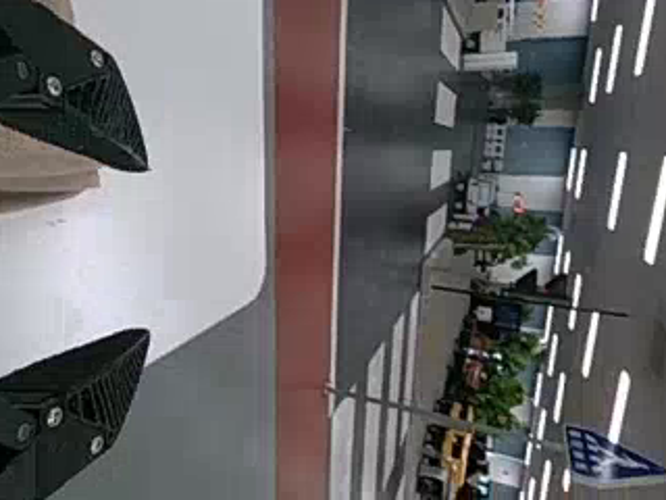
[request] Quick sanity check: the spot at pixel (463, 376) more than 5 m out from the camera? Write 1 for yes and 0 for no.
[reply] 1
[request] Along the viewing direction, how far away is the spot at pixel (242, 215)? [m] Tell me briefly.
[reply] The spot at pixel (242, 215) lies at roughly 0.49 m from the camera.
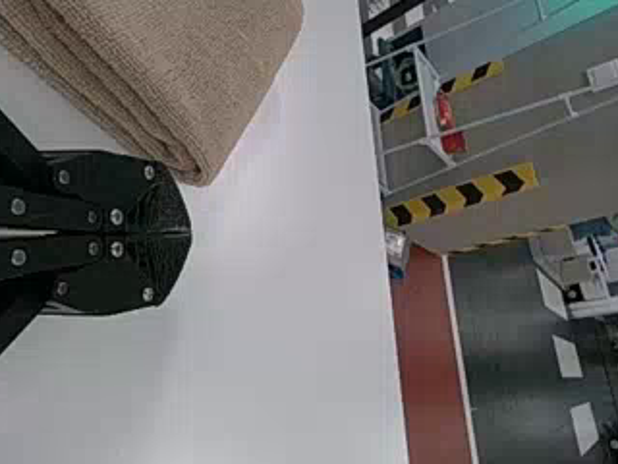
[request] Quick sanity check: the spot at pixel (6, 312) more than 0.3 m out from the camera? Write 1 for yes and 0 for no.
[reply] 0
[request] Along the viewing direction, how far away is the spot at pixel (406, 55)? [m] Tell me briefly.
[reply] The spot at pixel (406, 55) lies at roughly 2.50 m from the camera.
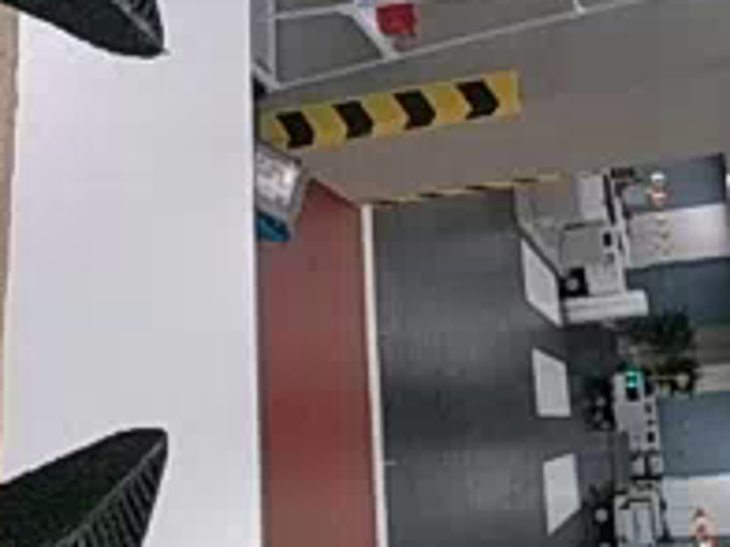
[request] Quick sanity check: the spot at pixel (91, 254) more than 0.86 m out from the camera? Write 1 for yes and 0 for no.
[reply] 0
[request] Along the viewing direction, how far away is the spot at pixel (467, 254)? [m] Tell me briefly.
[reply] The spot at pixel (467, 254) lies at roughly 5.09 m from the camera.
